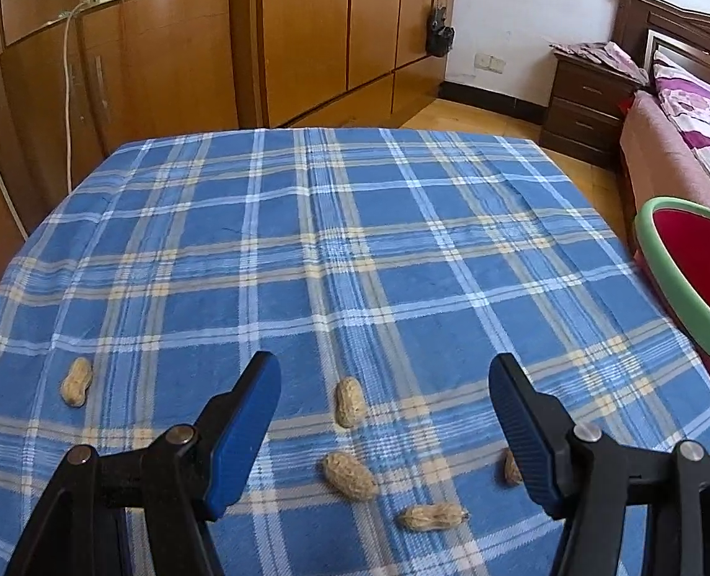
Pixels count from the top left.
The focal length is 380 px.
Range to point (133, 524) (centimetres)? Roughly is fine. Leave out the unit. 14
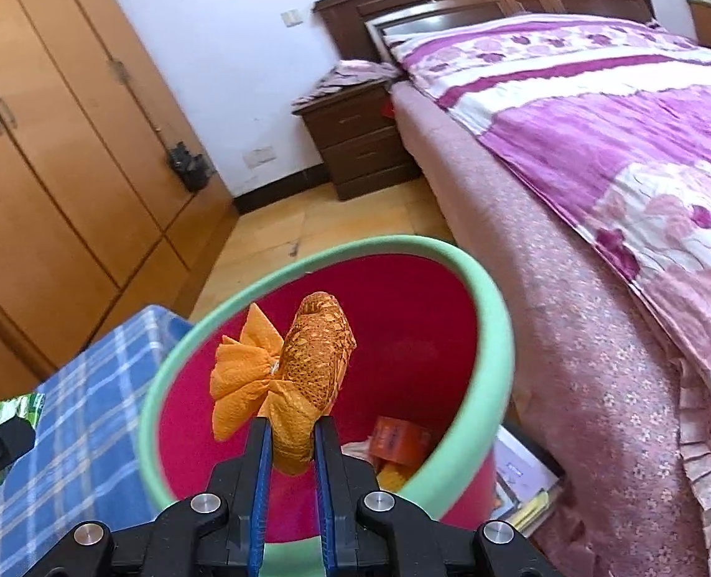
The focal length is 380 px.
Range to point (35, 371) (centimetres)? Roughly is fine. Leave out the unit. 76
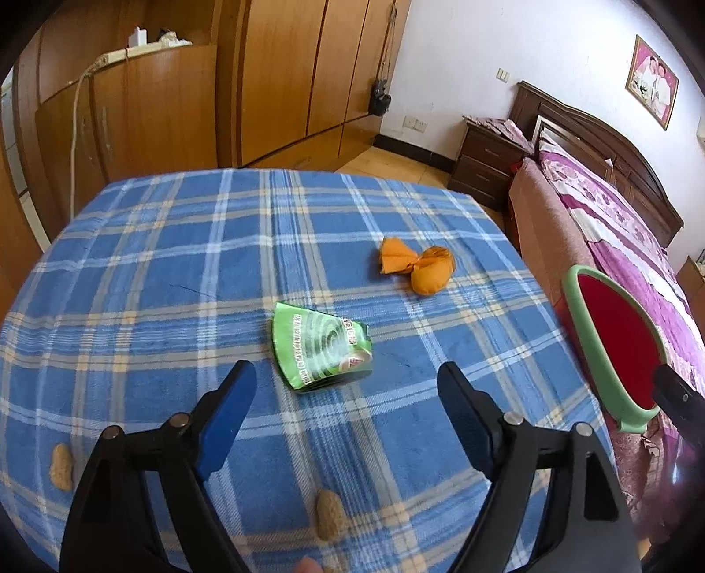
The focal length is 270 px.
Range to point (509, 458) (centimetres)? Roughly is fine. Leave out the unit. 5
